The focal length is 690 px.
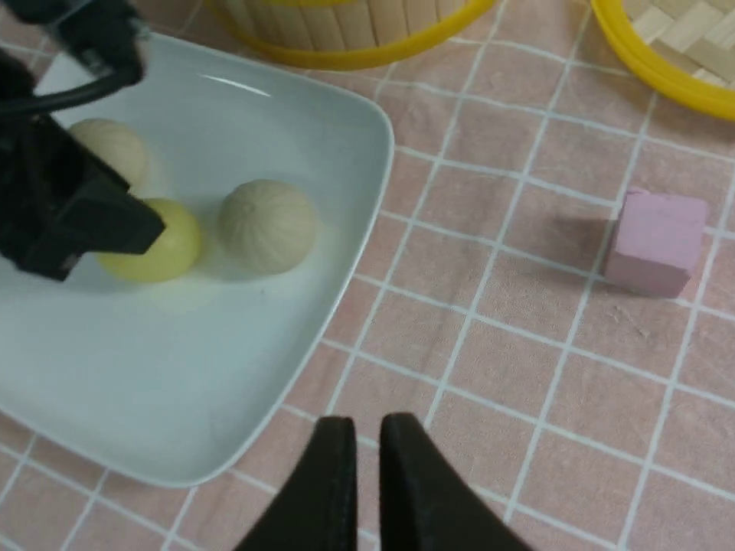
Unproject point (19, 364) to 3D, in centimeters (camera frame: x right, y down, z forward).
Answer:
(-19.4, 5.0, 38.0)

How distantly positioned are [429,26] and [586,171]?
122 mm

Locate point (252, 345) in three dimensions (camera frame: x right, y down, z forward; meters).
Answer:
(-0.061, 0.037, 0.362)

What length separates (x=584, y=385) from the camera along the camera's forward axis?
13.05 inches

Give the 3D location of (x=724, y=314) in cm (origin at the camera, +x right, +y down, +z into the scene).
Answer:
(16.6, 1.8, 33.3)

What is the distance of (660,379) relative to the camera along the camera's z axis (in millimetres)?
327

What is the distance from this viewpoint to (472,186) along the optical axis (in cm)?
37.9

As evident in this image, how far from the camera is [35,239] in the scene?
28.3 cm

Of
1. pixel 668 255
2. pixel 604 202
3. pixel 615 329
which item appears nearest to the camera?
pixel 668 255

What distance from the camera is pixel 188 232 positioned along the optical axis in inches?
14.29

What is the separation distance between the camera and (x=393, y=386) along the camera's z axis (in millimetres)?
346

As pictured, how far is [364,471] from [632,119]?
230 millimetres

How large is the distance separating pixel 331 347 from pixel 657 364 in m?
0.156

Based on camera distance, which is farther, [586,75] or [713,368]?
[586,75]

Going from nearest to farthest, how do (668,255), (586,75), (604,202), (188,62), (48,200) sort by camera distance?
(48,200), (668,255), (604,202), (586,75), (188,62)

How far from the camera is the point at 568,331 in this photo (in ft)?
1.123

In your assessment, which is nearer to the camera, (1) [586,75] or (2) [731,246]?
(2) [731,246]

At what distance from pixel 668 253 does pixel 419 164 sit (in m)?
0.140

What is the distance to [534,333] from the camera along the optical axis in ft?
1.131

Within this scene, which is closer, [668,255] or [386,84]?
[668,255]

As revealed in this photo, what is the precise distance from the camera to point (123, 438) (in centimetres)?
35.3

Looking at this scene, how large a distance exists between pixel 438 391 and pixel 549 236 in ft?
0.322
